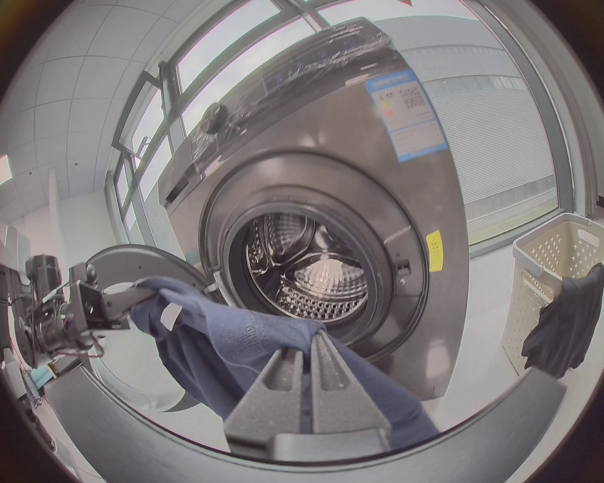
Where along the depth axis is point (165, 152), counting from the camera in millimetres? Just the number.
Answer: 1352
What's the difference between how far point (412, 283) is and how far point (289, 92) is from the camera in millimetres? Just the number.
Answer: 34
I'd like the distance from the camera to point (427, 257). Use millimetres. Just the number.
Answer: 185
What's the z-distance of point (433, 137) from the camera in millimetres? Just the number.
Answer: 139
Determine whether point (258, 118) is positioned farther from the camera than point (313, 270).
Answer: Nope
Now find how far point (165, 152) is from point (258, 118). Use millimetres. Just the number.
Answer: 2053
